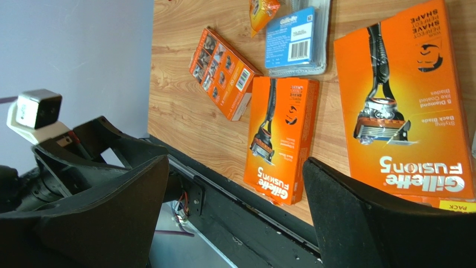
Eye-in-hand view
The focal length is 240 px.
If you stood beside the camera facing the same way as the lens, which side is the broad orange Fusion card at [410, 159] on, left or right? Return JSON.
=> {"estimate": "right"}
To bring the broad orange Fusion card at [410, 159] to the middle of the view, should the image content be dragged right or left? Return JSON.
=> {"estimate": "left"}
